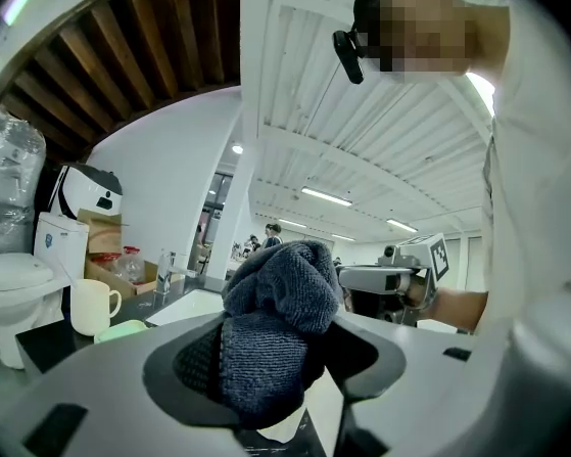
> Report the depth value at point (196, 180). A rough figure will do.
122 cm
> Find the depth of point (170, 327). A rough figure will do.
6 cm
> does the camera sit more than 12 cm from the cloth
No
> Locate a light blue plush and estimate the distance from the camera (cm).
Not found
